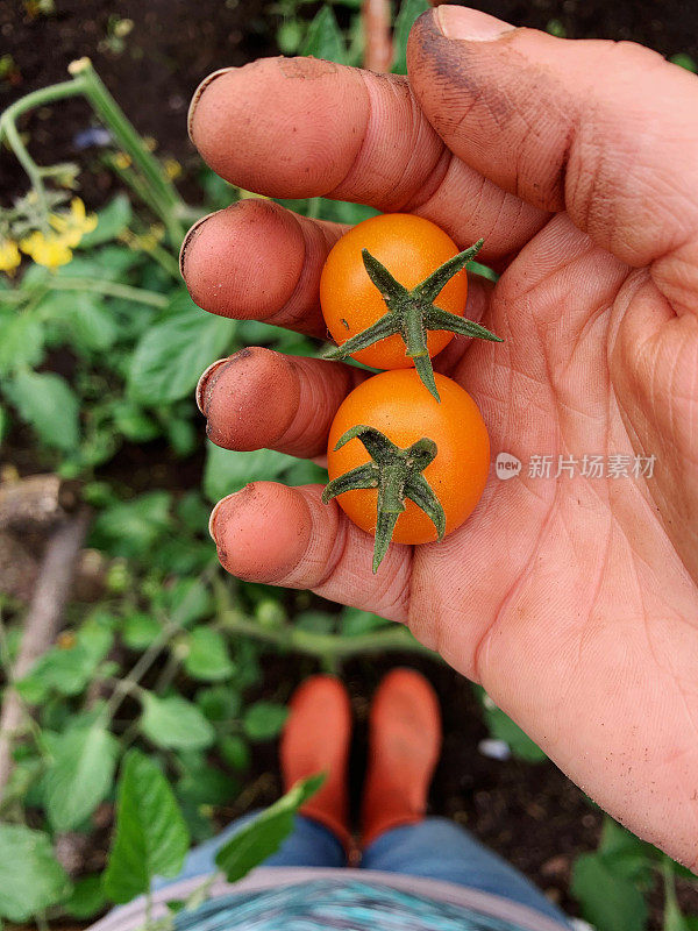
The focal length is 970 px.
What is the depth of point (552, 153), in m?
0.176
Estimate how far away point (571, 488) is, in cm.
19.6
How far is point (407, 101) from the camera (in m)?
0.185
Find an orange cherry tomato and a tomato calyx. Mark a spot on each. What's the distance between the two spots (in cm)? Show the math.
Orange cherry tomato: pixel (404, 430), depth ≈ 17.6 cm
Tomato calyx: pixel (414, 314), depth ≈ 17.4 cm
Difference across the image ≈ 2.1 cm
Depth difference = 17.6 - 17.4 = 0.2 cm
Total distance = √(difference across the image² + depth difference²) = √(2.1² + 0.2²) = 2.1 cm
